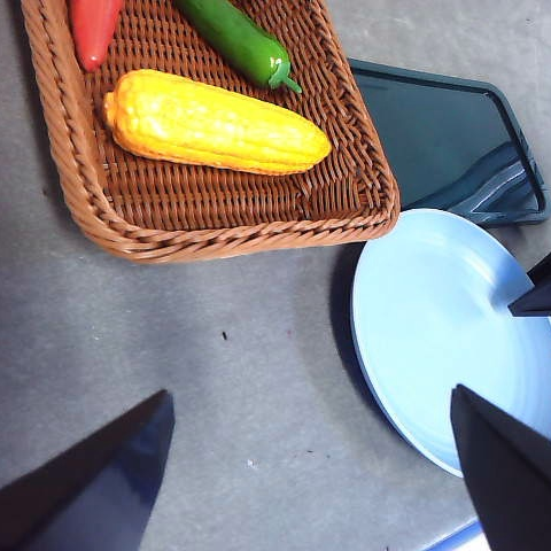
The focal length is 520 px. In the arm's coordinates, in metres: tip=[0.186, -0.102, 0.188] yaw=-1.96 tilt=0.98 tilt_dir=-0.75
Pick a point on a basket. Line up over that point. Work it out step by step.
Basket: pixel (109, 225)
Where the gripper would land: (150, 497)
Error right in the image ≈ -0.049 m
Error up in the image ≈ 0.099 m
Image right, in the arm's axes = (cos(yaw), sin(yaw)) = (cos(-1.96), sin(-1.96)) = (-0.379, -0.925)
Image up, in the arm's axes = (-sin(yaw), cos(yaw)) = (0.925, -0.379)
Move = error right × image right + error up × image up = -0.049 × (-0.379, -0.925) + 0.099 × (0.925, -0.379) = (0.110, 0.008) m
New position = tip + move = (0.186, -0.102) + (0.110, 0.008) = (0.296, -0.094) m
Distance to move = √(0.110² + 0.008²) = 0.110 m
Lined up to begin with (within 0.02 m)? 0.110 ≥ 0.02, so no
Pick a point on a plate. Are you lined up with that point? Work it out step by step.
Plate: pixel (397, 344)
Where the gripper would land: (150, 497)
Error right in the image ≈ 0.155 m
Error up in the image ≈ 0.107 m
Image right, in the arm's axes = (cos(yaw), sin(yaw)) = (cos(-1.96), sin(-1.96)) = (-0.379, -0.925)
Image up, in the arm's axes = (-sin(yaw), cos(yaw)) = (0.925, -0.379)
Move = error right × image right + error up × image up = 0.155 × (-0.379, -0.925) + 0.107 × (0.925, -0.379) = (0.040, -0.184) m
New position = tip + move = (0.186, -0.102) + (0.040, -0.184) = (0.226, -0.286) m
Distance to move = √(0.040² + (-0.184)²) = 0.188 m
Lined up (within 0.02 m)? 0.188 ≥ 0.02, so no
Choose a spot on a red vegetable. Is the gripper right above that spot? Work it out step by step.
Red vegetable: pixel (90, 25)
Where the gripper would land: (150, 497)
Error right in the image ≈ -0.083 m
Error up in the image ≈ 0.238 m
Image right, in the arm's axes = (cos(yaw), sin(yaw)) = (cos(-1.96), sin(-1.96)) = (-0.379, -0.925)
Image up, in the arm's axes = (-sin(yaw), cos(yaw)) = (0.925, -0.379)
Move = error right × image right + error up × image up = -0.083 × (-0.379, -0.925) + 0.238 × (0.925, -0.379) = (0.252, -0.013) m
New position = tip + move = (0.186, -0.102) + (0.252, -0.013) = (0.438, -0.115) m
Distance to move = √(0.252² + (-0.013)²) = 0.252 m
Lined up (within 0.02 m)? 0.252 ≥ 0.02, so no
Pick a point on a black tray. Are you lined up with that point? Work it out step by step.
Black tray: pixel (444, 138)
Where the gripper would land: (150, 497)
Error right in the image ≈ 0.221 m
Error up in the image ≈ 0.325 m
Image right, in the arm's axes = (cos(yaw), sin(yaw)) = (cos(-1.96), sin(-1.96)) = (-0.379, -0.925)
Image up, in the arm's axes = (-sin(yaw), cos(yaw)) = (0.925, -0.379)
Move = error right × image right + error up × image up = 0.221 × (-0.379, -0.925) + 0.325 × (0.925, -0.379) = (0.217, -0.328) m
New position = tip + move = (0.186, -0.102) + (0.217, -0.328) = (0.403, -0.430) m
Distance to move = √(0.217² + (-0.328)²) = 0.393 m
Lined up (within 0.02 m)? 0.393 ≥ 0.02, so no
